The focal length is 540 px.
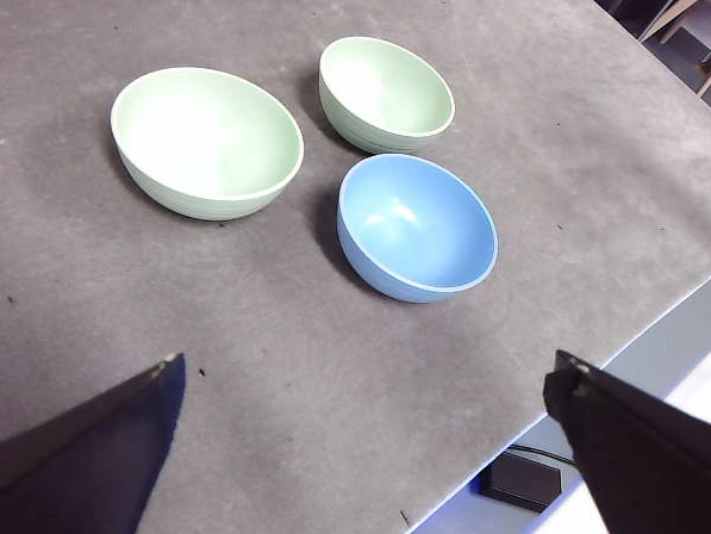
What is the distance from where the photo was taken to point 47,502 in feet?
0.277

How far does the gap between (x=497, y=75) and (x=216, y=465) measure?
23.42 inches

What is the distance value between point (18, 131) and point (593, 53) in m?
0.801

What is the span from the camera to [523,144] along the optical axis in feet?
2.100

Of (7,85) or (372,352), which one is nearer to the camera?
(372,352)

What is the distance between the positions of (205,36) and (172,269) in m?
0.287

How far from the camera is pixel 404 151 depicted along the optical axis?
0.528 meters

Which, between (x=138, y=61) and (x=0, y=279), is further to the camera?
(x=138, y=61)

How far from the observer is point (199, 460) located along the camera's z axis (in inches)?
13.00

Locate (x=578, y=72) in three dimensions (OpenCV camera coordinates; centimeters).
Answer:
(33.0, -28.9, 79.4)

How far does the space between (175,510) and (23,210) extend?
230 mm

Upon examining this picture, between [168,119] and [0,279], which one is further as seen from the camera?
[168,119]

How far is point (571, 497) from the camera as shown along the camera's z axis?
0.412 meters

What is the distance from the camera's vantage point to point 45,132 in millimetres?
425

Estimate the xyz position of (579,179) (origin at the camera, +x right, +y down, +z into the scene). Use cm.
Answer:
(26.6, -10.4, 63.7)

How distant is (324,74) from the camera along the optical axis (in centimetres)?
49.4

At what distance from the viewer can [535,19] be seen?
843 mm
